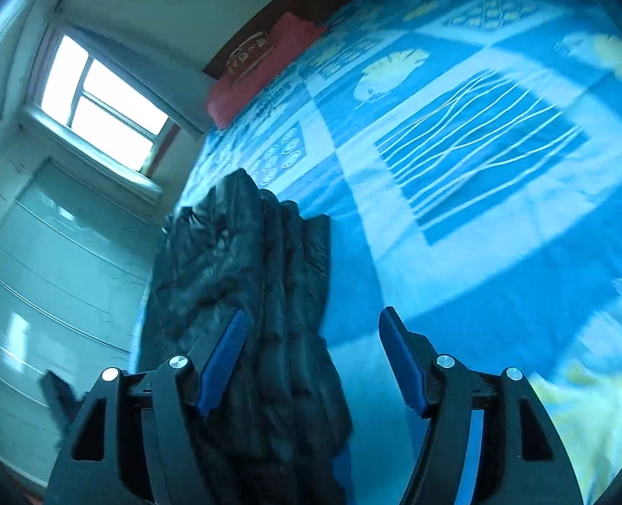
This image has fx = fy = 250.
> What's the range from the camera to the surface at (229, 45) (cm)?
It's 115 cm away.
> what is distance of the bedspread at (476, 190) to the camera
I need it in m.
0.14 m from the camera.
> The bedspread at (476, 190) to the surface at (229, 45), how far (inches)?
70 in or so.
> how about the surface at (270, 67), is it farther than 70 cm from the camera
Yep.
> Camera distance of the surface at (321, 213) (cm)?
About 25 cm from the camera.
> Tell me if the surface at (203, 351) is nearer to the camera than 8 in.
Yep.
